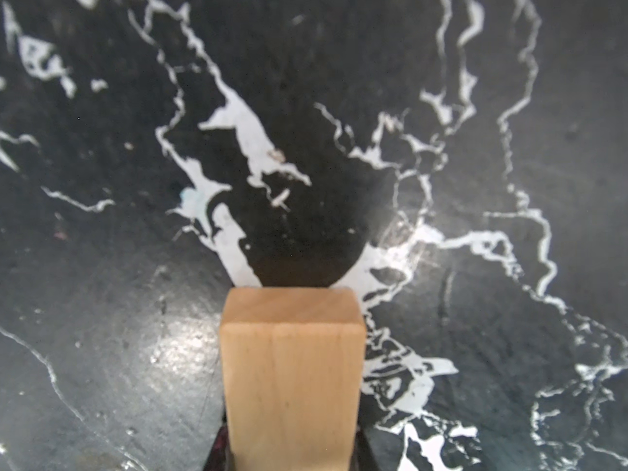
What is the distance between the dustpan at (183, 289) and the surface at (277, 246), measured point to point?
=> No dustpan in view, so I can't say.
The surface at (172, 368) — depth?
=> 7.4 centimetres
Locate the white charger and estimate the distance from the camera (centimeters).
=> I don't see any white charger in this image.
Find the tan block. Give the pixel, then the depth in centimeters.
=> (293, 375), 6.4 centimetres
